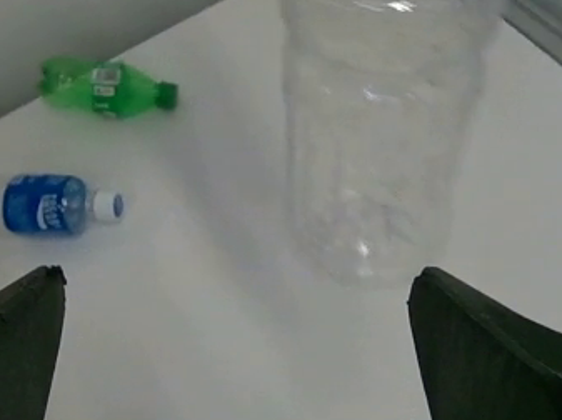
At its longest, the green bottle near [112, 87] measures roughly 158 mm.
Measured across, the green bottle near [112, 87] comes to 63 mm.
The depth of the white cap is 664 mm.
